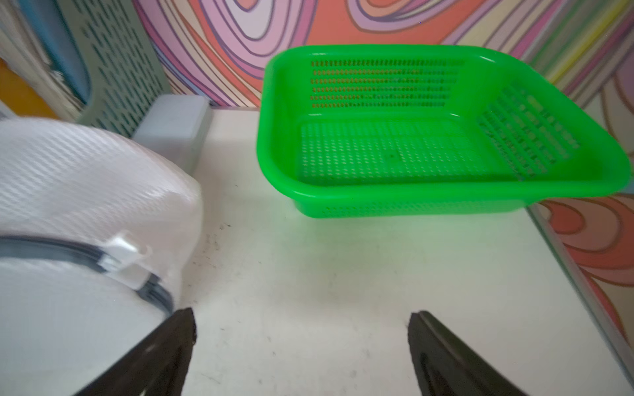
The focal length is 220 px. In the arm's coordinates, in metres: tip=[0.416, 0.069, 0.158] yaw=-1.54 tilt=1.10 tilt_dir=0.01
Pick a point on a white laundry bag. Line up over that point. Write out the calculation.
White laundry bag: pixel (85, 178)
Where the gripper would land: (302, 351)
Error right in the picture ≈ -0.176 m
Error up in the picture ≈ 0.098 m
Picture right, in the arm's axes = (cos(yaw), sin(yaw)) = (cos(-1.54), sin(-1.54)) = (0.031, -1.000)
Picture up, in the arm's axes = (-sin(yaw), cos(yaw)) = (1.000, 0.031)
Move = error right × picture right + error up × picture up = -0.176 × (0.031, -1.000) + 0.098 × (1.000, 0.031) = (0.093, 0.179) m
Goal = tip + move = (0.416, 0.069) + (0.093, 0.179) = (0.509, 0.248) m
Distance to move = √(0.093² + 0.179²) = 0.202 m
Lined up before moving (within 0.02 m)? 0.202 ≥ 0.02, so no
